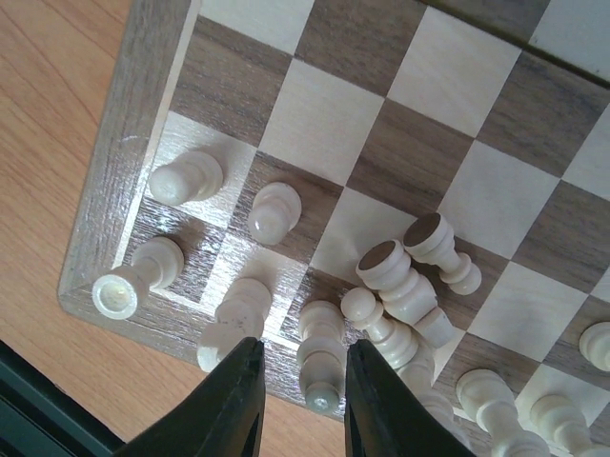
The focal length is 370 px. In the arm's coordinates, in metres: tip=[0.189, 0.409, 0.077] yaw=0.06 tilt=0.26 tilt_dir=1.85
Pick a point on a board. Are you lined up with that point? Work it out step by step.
Board: pixel (396, 113)
Going straight down, the gripper lands at: (313, 328)
Offset right in the image ≈ 0.026 m
Offset up in the image ≈ 0.062 m
Image right, in the arm's axes = (cos(yaw), sin(yaw)) = (cos(0.06), sin(0.06)) = (0.998, 0.060)
Image up, in the arm's axes = (-sin(yaw), cos(yaw)) = (-0.060, 0.998)
Move = offset right · image right + offset up · image up = 0.026 · (0.998, 0.060) + 0.062 · (-0.060, 0.998) = (0.022, 0.063) m
Target = tip + move = (0.189, 0.409) + (0.022, 0.063) = (0.211, 0.472) m
Length of the move = √(0.022² + 0.063²) = 0.067 m
Lined up (within 0.02 m)? 0.067 ≥ 0.02, so no
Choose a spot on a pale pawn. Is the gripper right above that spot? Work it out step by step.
Pale pawn: pixel (429, 242)
Going straight down, the gripper lands at: (313, 328)
Offset right in the image ≈ 0.034 m
Offset up in the image ≈ 0.024 m
Image right, in the arm's axes = (cos(yaw), sin(yaw)) = (cos(0.06), sin(0.06)) = (0.998, 0.060)
Image up, in the arm's axes = (-sin(yaw), cos(yaw)) = (-0.060, 0.998)
Move = offset right · image right + offset up · image up = 0.034 · (0.998, 0.060) + 0.024 · (-0.060, 0.998) = (0.032, 0.026) m
Target = tip + move = (0.189, 0.409) + (0.032, 0.026) = (0.221, 0.435) m
Length of the move = √(0.032² + 0.026²) = 0.041 m
Lined up (within 0.02 m)? 0.041 ≥ 0.02, so no
